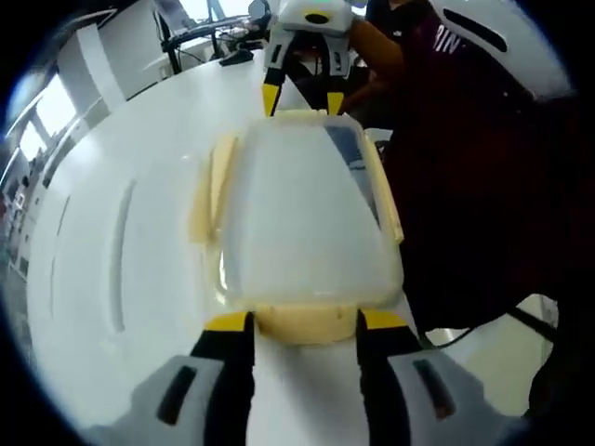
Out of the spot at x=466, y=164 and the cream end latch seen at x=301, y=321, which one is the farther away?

the spot at x=466, y=164

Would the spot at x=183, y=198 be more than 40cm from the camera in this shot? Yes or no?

no

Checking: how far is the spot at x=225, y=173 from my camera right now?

16.2cm

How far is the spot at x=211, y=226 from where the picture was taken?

14.4cm

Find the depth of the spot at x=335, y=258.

13.7cm

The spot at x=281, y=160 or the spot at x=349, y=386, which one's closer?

the spot at x=349, y=386

